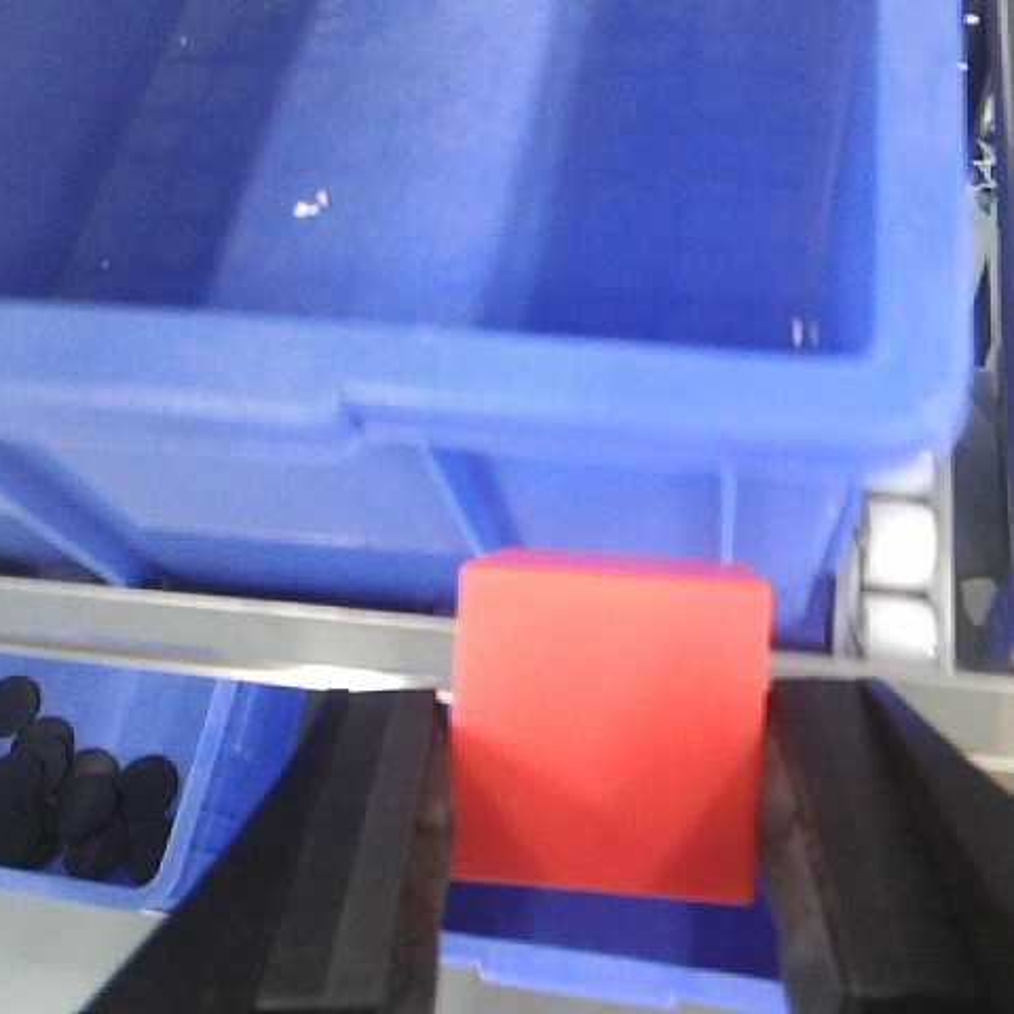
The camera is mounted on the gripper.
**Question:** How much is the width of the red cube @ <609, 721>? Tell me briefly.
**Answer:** The estimated width of the red cube @ <609, 721> is 33 millimeters.

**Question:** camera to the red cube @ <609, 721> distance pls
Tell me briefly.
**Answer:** Measured from the camera, the red cube @ <609, 721> is 110 millimeters away.

